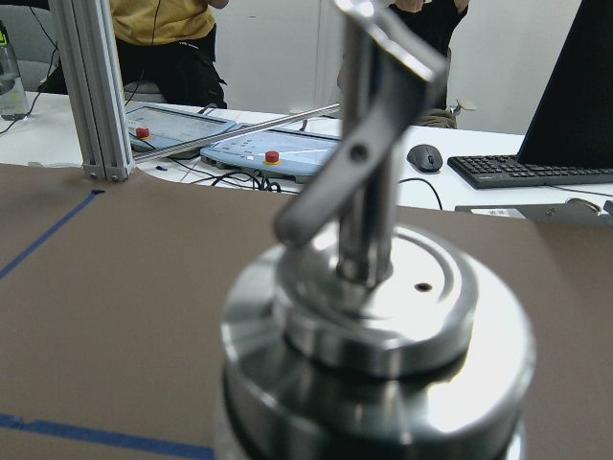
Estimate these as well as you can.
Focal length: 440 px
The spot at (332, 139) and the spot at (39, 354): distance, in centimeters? 80.6
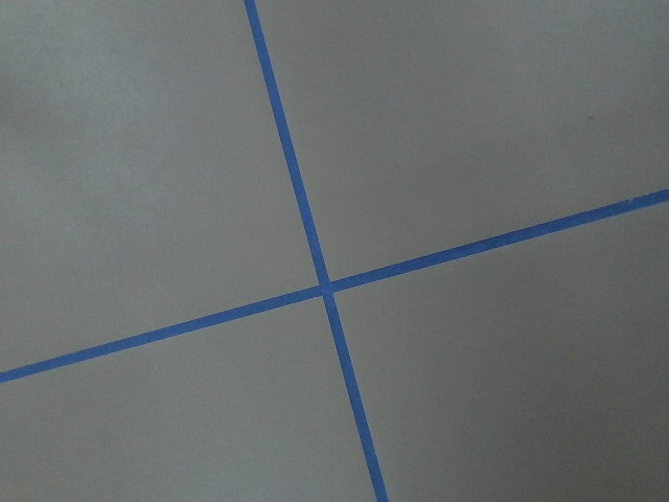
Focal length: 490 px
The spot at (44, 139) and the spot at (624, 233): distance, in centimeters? 54.7
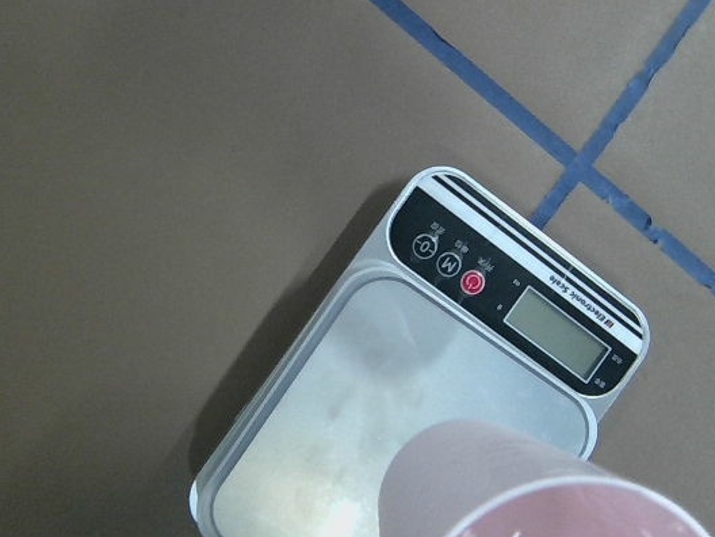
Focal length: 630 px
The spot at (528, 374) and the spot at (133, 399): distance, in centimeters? 18.8
